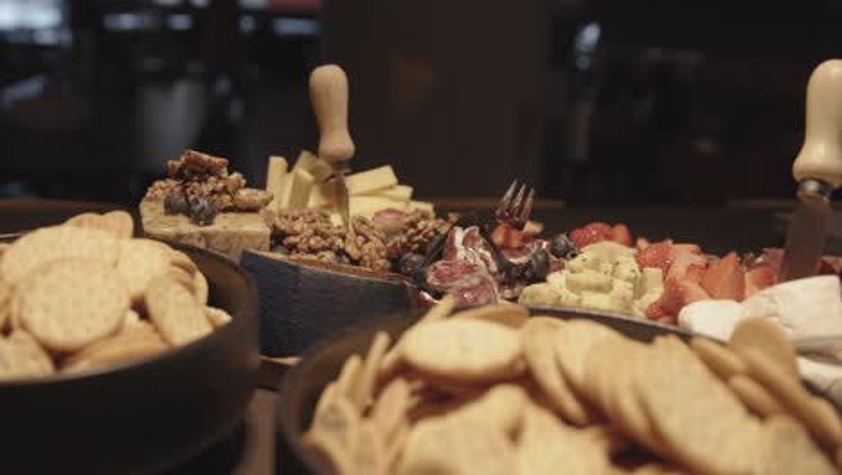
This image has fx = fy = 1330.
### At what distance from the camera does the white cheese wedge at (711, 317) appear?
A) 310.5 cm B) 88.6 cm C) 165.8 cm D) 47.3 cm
B)

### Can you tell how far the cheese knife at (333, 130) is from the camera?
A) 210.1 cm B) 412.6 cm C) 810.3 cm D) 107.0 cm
D)

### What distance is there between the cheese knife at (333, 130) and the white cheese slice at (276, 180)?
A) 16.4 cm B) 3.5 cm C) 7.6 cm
C)

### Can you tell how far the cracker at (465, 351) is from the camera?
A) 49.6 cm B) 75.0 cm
B)

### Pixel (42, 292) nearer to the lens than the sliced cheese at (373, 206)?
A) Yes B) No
A)

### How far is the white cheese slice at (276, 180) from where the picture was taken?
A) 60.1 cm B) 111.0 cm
B)

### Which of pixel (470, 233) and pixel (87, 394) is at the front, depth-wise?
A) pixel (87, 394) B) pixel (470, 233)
A)

